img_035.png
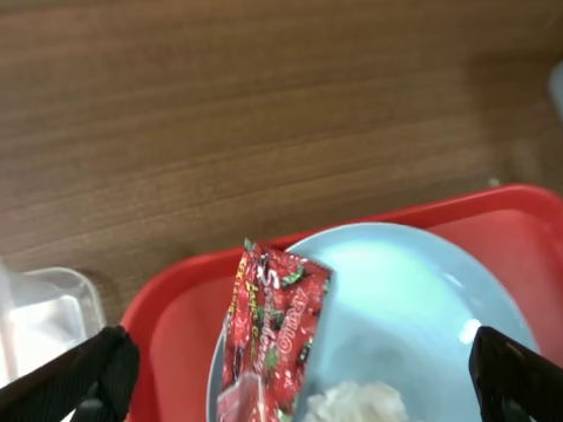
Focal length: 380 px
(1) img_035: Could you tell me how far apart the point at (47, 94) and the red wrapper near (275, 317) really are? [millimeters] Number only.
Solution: 205
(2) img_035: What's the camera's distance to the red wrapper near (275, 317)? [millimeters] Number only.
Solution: 198
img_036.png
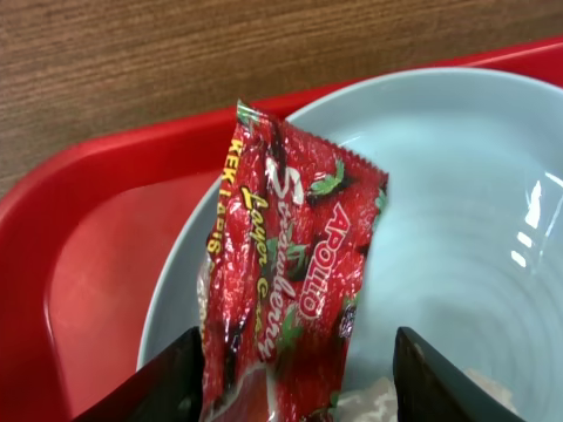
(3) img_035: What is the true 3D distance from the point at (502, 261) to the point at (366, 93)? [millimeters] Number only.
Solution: 150
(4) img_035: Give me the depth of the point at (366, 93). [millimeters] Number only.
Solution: 275
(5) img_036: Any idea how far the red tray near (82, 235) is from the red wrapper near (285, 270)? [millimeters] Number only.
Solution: 69
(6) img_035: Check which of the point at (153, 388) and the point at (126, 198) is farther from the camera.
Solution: point at (126, 198)
